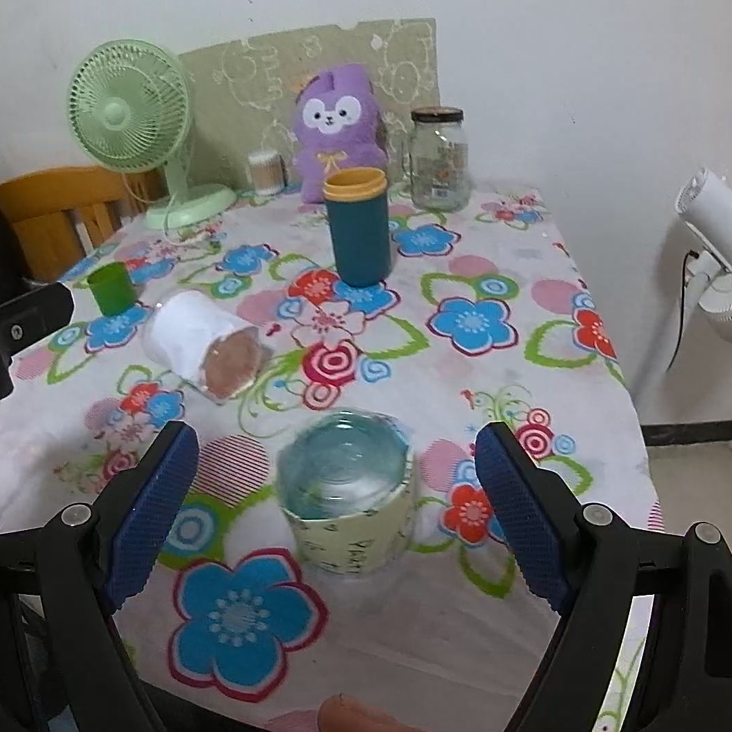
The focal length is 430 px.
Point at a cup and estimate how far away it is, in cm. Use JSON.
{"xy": [356, 195], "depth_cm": 37.4}
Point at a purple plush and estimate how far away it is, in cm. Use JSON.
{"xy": [336, 114], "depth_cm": 59.1}
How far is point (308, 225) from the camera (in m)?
0.583
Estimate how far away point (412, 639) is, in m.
0.160
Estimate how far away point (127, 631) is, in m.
0.165
